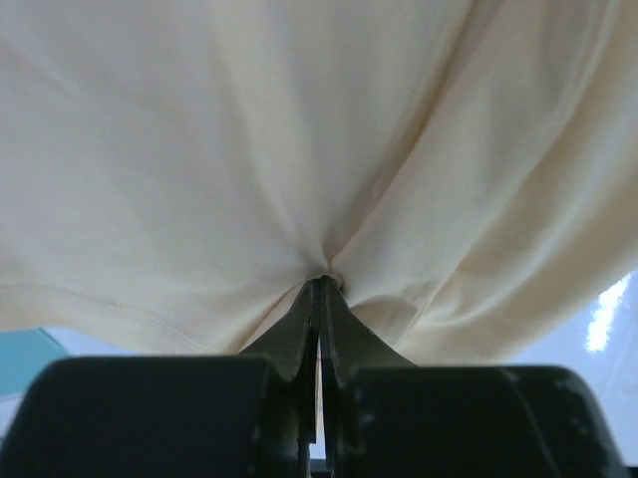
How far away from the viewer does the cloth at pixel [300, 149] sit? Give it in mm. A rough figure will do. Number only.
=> 120
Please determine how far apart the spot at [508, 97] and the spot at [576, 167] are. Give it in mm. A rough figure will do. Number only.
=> 31
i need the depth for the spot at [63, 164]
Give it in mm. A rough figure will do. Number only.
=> 128
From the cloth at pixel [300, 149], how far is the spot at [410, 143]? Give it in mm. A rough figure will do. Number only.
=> 33
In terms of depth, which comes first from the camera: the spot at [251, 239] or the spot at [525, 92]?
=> spot at [525, 92]
